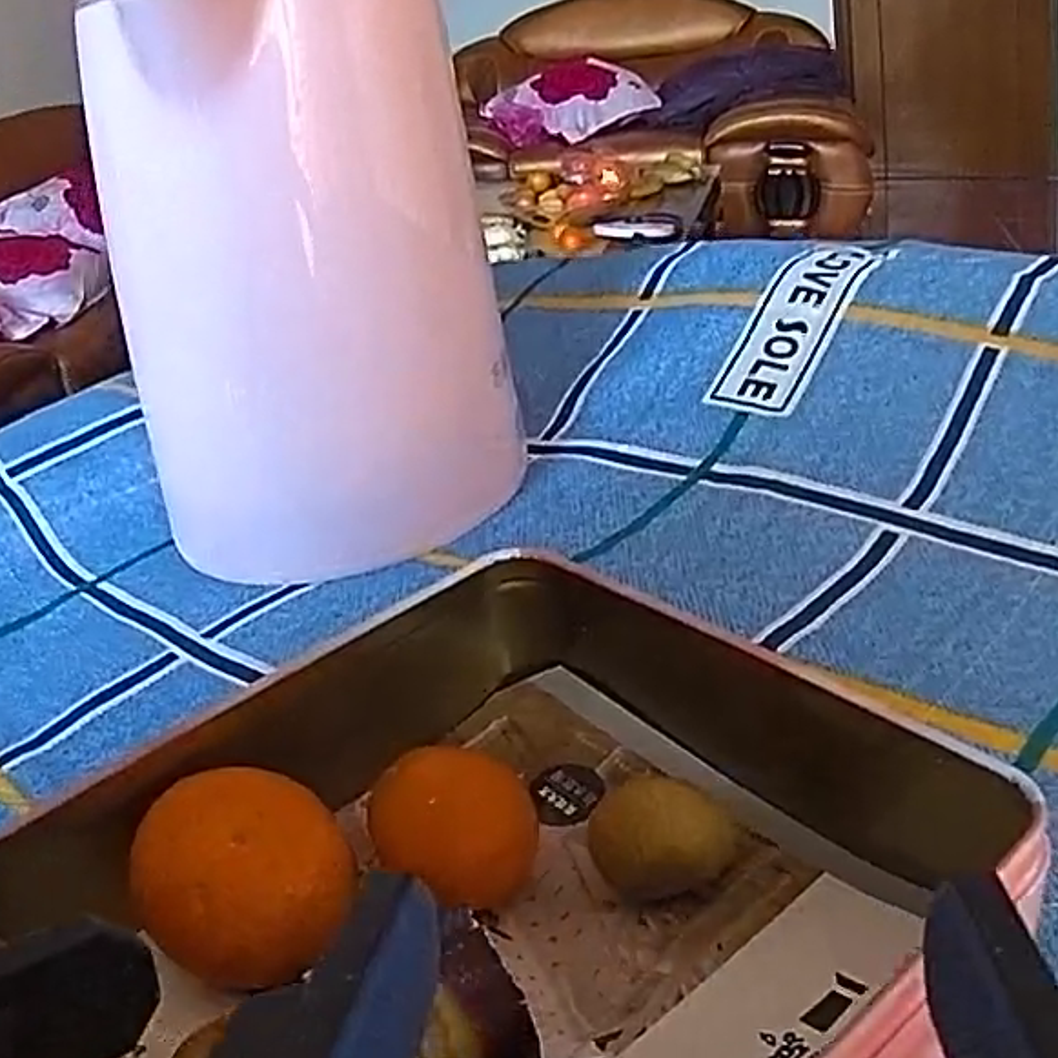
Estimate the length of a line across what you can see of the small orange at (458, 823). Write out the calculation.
Actual span ≈ 3.7 cm
Edges: (380, 776), (534, 870)
Span in pixels = sqrt((534 - 380)^2 + (870 - 776)^2) = 180 px
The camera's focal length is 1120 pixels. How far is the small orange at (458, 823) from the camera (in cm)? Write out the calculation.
Distance from the camera = focal length * actual span / span in pixels = 1120 * 3.7 / 180 = 23.0 cm
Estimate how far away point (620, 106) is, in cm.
318.4
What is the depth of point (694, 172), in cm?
290.7
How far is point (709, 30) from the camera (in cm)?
339.9
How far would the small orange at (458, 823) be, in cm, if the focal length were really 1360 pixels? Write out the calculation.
Distance from the camera = focal length * actual span / span in pixels = 1360 * 3.7 / 180 = 28.0 cm
